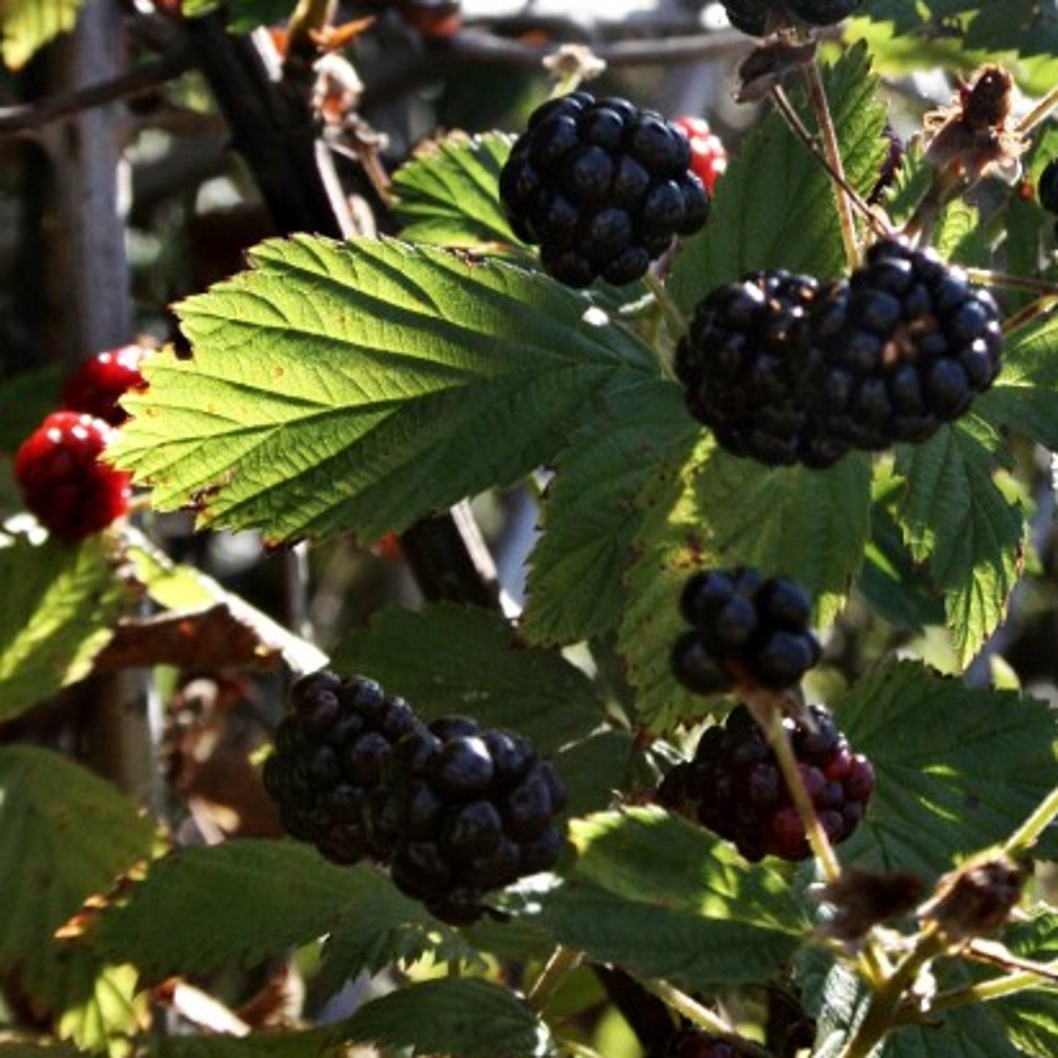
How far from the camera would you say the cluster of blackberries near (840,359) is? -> 24.0 centimetres
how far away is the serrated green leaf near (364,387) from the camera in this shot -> 27.0 centimetres
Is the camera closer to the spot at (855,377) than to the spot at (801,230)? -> yes
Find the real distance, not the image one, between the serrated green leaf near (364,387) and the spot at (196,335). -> 1.4 centimetres
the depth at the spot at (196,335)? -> 27.0 centimetres
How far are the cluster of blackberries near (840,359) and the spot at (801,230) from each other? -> 3.8 centimetres
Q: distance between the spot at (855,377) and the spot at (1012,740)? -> 4.7 centimetres
